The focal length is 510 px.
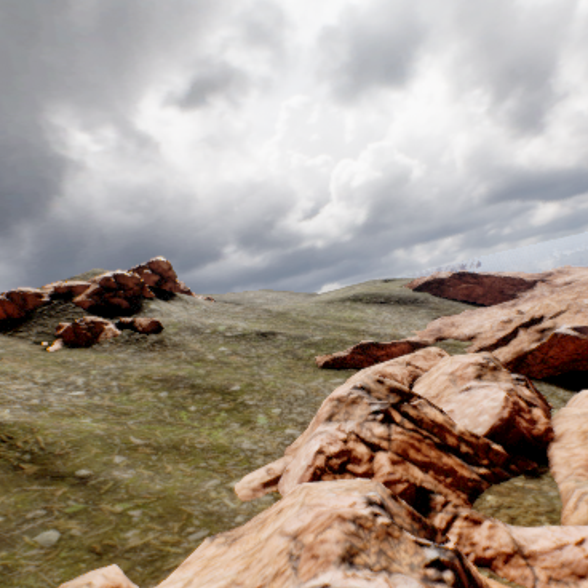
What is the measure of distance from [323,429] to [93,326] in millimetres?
44089

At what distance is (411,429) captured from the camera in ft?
113

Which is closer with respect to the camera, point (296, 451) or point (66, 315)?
point (296, 451)

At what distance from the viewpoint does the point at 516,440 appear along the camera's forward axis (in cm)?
3879

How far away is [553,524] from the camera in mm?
29352

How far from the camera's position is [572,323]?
2331 inches

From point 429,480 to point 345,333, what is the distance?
46363mm

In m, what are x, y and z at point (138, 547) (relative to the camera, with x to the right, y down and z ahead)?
(-8.40, 13.92, 27.26)

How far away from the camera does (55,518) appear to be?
95.9 ft

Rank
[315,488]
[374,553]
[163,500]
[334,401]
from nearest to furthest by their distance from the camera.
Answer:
[374,553], [315,488], [163,500], [334,401]

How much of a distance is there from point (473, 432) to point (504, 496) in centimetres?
752

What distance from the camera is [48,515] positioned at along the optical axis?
2946cm

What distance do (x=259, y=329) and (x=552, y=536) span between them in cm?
5299

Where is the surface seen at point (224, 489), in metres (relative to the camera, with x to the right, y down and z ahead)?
(-4.59, 13.35, 33.68)

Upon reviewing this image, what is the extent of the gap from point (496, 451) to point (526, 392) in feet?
30.9

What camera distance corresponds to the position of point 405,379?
172 ft

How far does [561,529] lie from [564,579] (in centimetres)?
339

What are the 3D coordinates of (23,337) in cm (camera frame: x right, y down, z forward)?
(-3511, 627, 6897)

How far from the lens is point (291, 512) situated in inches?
933

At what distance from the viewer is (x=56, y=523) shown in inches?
1134

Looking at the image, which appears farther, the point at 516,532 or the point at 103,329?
the point at 103,329

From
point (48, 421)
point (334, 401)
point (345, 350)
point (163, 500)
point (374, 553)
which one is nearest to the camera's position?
point (374, 553)

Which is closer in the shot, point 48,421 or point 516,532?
point 516,532
